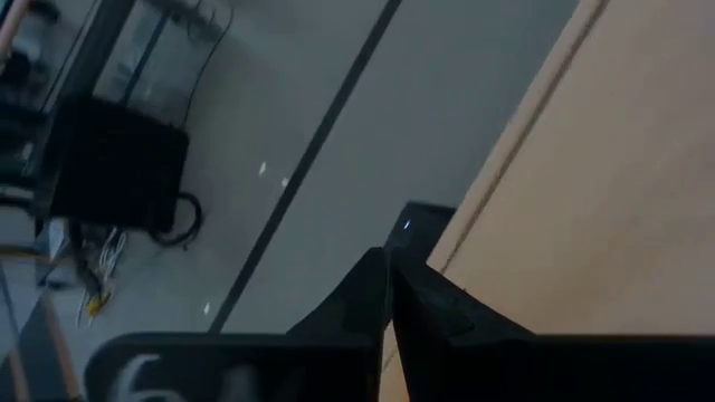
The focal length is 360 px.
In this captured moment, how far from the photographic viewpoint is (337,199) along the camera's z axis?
1.389m

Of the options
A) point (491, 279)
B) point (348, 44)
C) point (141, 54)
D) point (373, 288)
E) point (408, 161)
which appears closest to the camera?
point (373, 288)

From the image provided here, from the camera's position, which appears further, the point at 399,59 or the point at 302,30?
the point at 302,30

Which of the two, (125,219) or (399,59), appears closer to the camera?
(399,59)

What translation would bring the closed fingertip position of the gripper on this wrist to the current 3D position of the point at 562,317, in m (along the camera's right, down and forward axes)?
(0.070, 0.026, 0.032)

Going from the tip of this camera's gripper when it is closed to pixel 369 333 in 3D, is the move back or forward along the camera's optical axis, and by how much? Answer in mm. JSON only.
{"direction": "back", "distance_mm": 51}

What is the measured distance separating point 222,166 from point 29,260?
1947 mm

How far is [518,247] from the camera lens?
15.5 cm

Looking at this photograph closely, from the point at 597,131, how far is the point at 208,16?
2.495m

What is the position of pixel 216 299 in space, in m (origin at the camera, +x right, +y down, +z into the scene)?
(-0.651, 0.431, 1.631)

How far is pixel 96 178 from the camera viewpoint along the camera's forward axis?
162.8cm

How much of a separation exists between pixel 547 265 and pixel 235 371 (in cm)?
14.6

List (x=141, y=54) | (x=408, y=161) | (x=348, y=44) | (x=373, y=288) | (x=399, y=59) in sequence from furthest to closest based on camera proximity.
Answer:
(x=141, y=54)
(x=348, y=44)
(x=399, y=59)
(x=408, y=161)
(x=373, y=288)

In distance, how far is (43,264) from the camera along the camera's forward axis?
2.499m

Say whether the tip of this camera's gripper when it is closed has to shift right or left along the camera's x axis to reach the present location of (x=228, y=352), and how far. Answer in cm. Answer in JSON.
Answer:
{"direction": "left", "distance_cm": 2.2}

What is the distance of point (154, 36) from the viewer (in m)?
2.081

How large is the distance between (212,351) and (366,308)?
0.037 metres

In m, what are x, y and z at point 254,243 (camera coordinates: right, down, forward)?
(-0.461, 0.172, 1.577)

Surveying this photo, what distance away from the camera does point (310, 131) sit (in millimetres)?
1539

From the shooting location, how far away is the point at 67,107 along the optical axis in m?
1.618

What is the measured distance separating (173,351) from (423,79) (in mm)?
1365

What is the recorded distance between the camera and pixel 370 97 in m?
1.405

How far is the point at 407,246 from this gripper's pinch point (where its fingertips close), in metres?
0.636

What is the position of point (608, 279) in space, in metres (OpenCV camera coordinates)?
(0.095, 0.029, 0.137)

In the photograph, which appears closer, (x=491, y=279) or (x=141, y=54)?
(x=491, y=279)

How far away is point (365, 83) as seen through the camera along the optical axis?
143.3 centimetres

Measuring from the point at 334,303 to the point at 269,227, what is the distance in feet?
5.020
